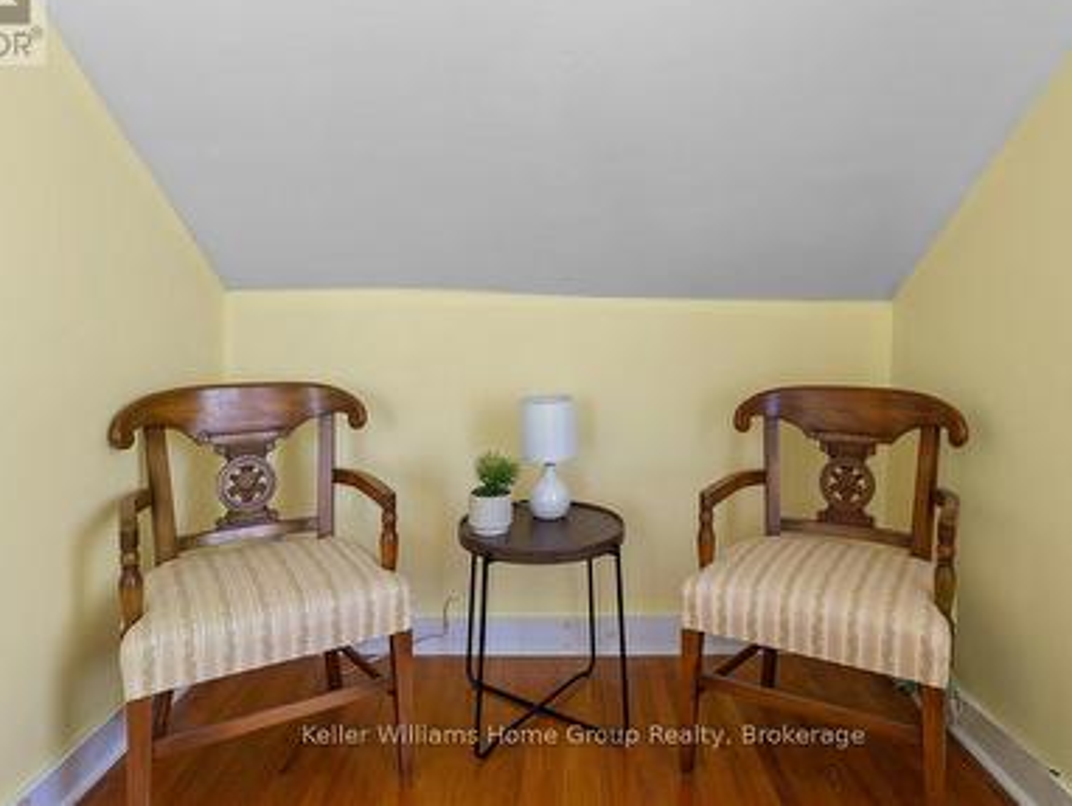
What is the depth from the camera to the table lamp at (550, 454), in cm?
222.7
